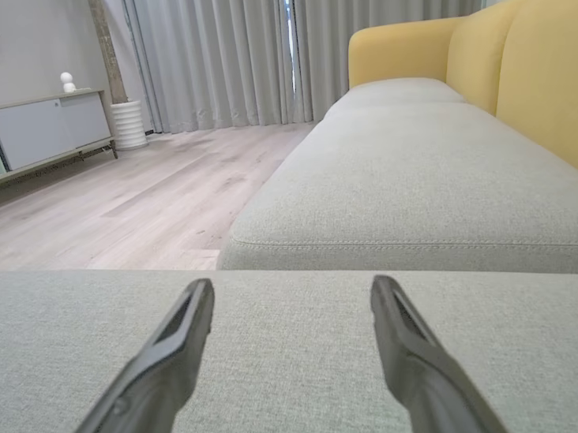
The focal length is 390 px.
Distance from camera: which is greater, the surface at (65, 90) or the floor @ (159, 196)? the surface at (65, 90)
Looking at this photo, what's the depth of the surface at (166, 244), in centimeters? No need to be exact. 138 cm
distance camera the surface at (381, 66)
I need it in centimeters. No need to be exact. 255 cm
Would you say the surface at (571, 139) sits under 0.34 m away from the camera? nope
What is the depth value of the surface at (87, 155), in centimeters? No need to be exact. 316 cm
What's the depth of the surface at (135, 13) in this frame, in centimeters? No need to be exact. 362 cm
